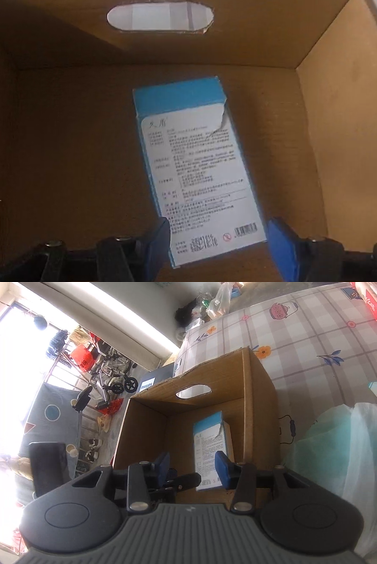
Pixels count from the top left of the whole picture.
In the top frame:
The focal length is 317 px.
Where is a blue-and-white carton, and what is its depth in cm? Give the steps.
Location: (199, 174)
Edges: (170, 83), (220, 254)
Size in pixels = sqrt((220 - 170)^2 + (254 - 83)^2) = 178 px
Real size ≈ 12.7 cm
Distance = focal length * real size / size in pixels = 317 * 12.7 / 178 = 22.6 cm
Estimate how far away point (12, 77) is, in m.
0.217
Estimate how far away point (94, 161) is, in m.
0.230
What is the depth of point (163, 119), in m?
0.221
